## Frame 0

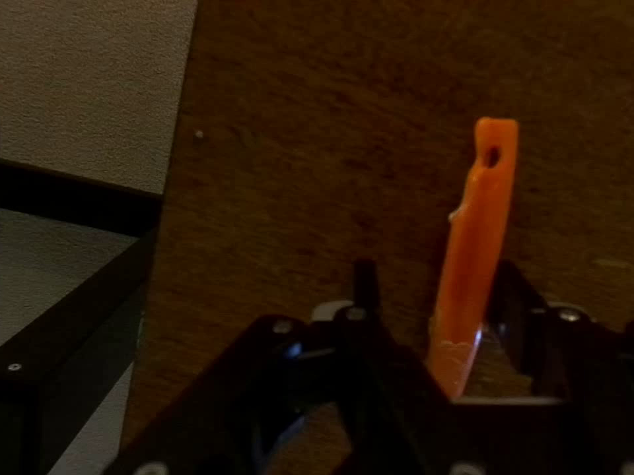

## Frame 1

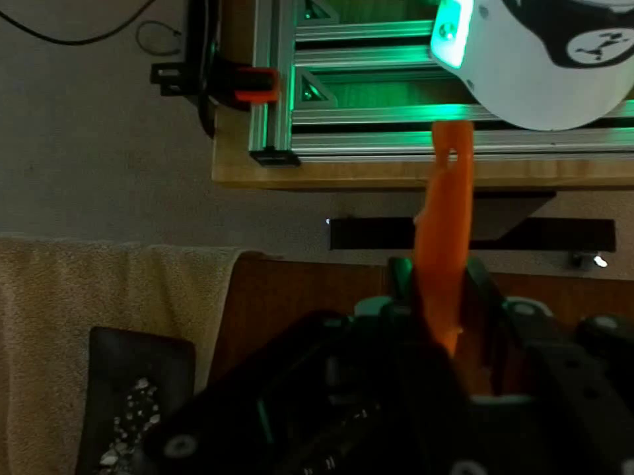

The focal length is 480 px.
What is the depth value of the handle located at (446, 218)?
I'd say 15.1 centimeters.

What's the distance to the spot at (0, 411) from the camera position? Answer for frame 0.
The camera is 31.9 centimeters from the spot at (0, 411).

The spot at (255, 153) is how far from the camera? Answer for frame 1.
Depth: 42.7 centimeters.

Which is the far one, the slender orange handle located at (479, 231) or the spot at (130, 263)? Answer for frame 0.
The spot at (130, 263) is farther.

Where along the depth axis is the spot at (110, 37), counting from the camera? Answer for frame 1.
It's about 150.9 centimeters away.

